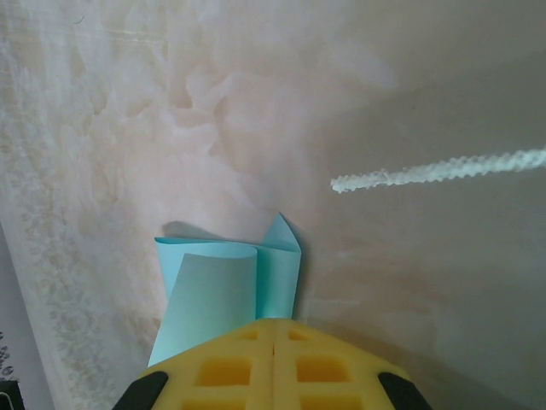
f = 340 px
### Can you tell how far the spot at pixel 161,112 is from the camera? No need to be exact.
Somewhere near 12 centimetres.

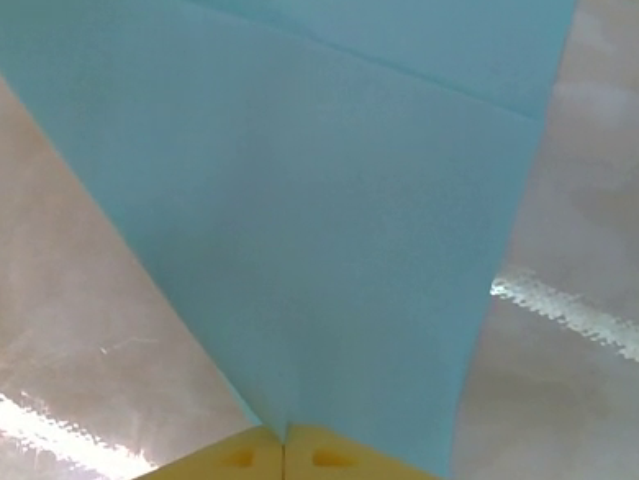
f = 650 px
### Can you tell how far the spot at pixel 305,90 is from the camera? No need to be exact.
Somewhere near 11 centimetres.

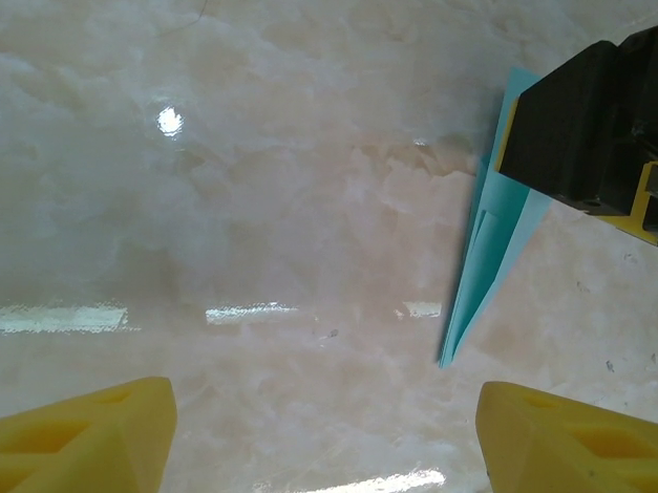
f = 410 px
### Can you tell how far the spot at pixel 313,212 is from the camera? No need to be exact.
Somewhere near 22 centimetres.

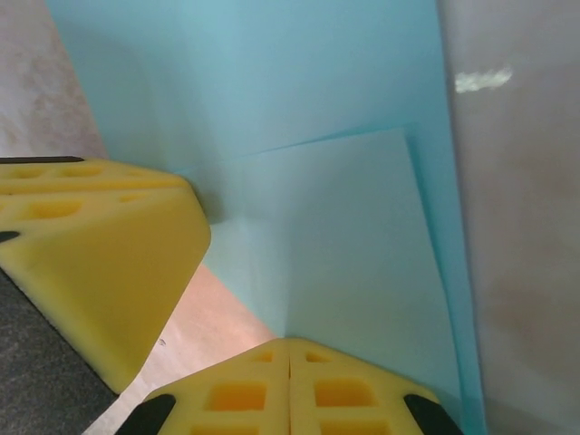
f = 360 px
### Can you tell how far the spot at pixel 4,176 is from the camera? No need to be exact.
Somewhere near 8 centimetres.

